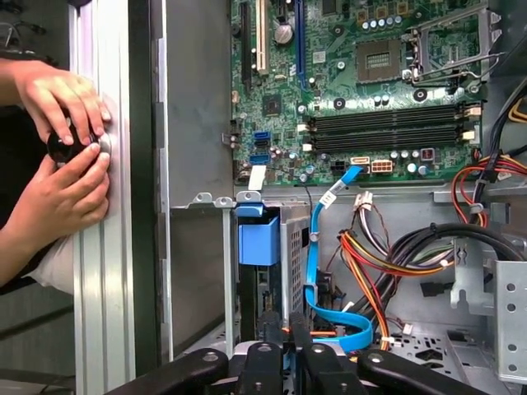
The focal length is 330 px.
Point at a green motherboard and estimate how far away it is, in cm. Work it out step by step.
Location: (332, 114)
Edge pixels: (232, 92), (483, 92)
Span in the image = 483 - 232 = 251 px
Physical span ≈ 24.7 cm
Depth = focal length · physical span / span in the image = 330 · 24.7 / 251 = 32.5 cm
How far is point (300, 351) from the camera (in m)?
0.116
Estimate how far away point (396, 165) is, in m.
0.315
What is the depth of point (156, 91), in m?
0.226
